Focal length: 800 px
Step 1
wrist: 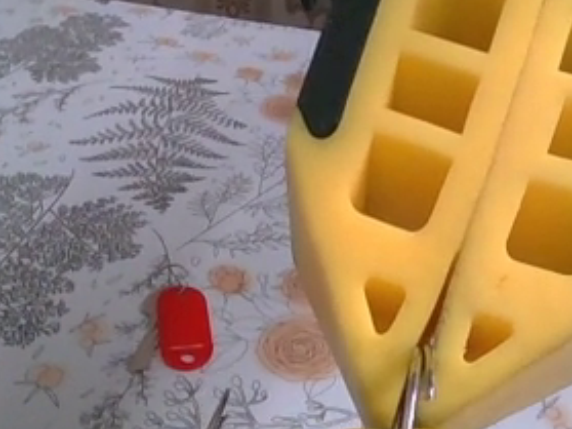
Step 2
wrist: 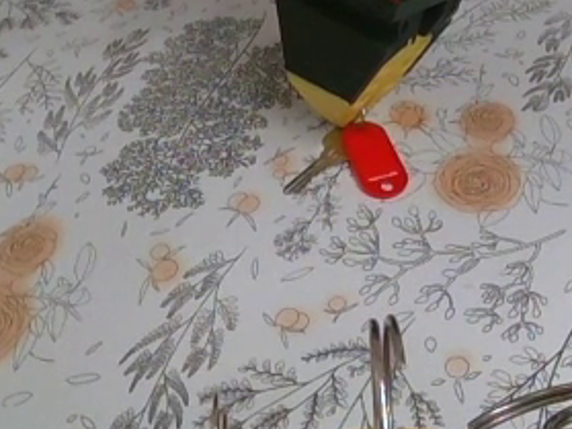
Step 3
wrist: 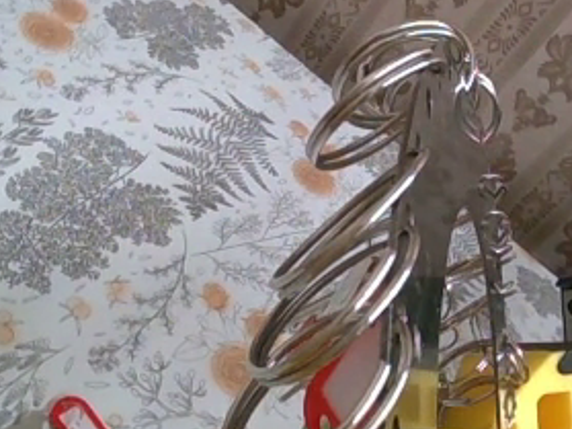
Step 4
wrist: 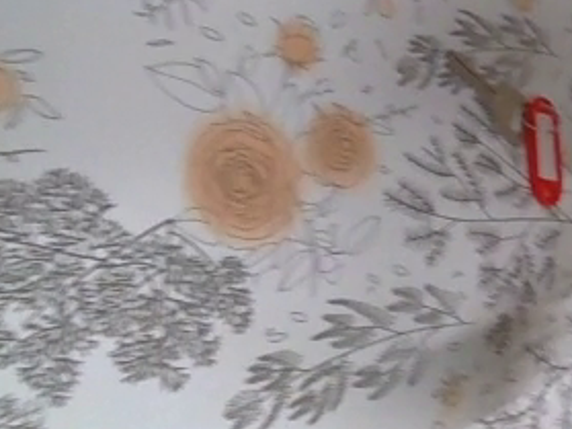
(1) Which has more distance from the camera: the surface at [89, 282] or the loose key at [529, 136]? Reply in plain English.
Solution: the loose key at [529, 136]
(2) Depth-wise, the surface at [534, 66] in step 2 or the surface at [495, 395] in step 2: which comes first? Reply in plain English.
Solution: That's the surface at [495, 395] in step 2.
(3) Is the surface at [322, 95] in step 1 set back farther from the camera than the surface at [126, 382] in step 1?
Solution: nope
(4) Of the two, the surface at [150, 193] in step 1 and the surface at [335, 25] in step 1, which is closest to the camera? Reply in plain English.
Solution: the surface at [335, 25] in step 1
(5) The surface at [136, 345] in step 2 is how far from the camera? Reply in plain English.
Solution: The surface at [136, 345] in step 2 sits about 323 mm away.
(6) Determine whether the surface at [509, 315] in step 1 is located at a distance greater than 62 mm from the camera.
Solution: yep
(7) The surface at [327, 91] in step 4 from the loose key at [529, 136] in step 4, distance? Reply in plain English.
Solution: 110 mm or so.
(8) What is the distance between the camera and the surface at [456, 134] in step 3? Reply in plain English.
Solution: I'd say 104 mm.
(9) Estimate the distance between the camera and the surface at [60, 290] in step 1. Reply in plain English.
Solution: Its depth is about 380 mm.
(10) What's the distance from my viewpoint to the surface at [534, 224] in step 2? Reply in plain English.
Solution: 334 mm or so.
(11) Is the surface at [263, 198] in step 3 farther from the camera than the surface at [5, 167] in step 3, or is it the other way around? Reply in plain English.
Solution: That's the surface at [263, 198] in step 3.
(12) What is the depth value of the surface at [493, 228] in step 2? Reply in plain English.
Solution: Depth: 336 mm.
